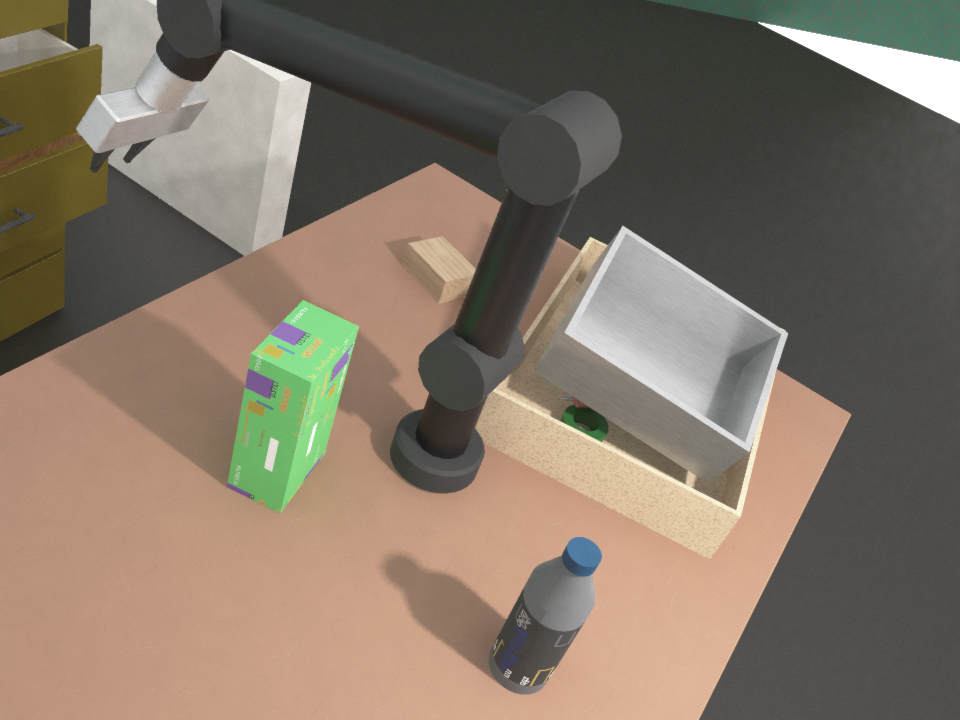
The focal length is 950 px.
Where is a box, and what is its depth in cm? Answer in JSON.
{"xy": [290, 404], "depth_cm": 84.2}
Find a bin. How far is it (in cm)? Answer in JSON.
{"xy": [668, 351], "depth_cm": 117.1}
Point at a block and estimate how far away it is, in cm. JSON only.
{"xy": [438, 268], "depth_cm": 125.3}
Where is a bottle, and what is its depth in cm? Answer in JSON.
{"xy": [546, 618], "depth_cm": 78.8}
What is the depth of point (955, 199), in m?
4.068
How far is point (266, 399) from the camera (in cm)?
84.9
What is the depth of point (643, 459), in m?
1.140
